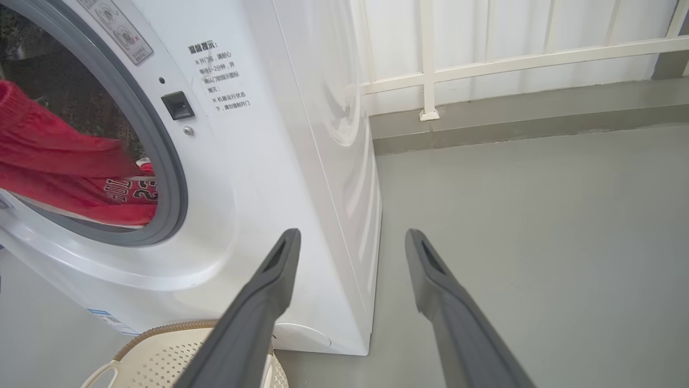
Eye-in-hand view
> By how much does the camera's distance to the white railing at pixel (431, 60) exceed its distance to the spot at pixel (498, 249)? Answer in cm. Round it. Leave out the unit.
32
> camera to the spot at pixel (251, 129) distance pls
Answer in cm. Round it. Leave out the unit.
21
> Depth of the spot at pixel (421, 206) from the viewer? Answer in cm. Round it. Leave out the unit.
73
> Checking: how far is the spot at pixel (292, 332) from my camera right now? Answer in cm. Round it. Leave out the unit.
42
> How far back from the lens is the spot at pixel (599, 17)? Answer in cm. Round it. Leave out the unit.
78
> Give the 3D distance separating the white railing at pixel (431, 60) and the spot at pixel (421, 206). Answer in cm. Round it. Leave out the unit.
52
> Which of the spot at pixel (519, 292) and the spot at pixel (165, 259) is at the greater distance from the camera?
spot at pixel (519, 292)
